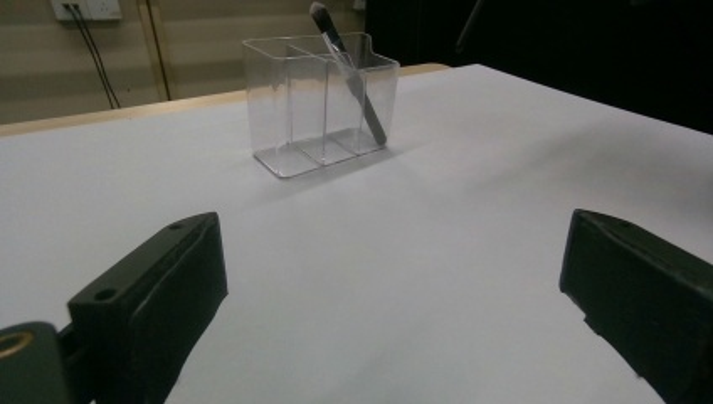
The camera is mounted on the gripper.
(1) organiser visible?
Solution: yes
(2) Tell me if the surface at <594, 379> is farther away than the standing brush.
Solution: no
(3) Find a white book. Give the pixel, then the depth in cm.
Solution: I can't tell, because I don't see any white book.
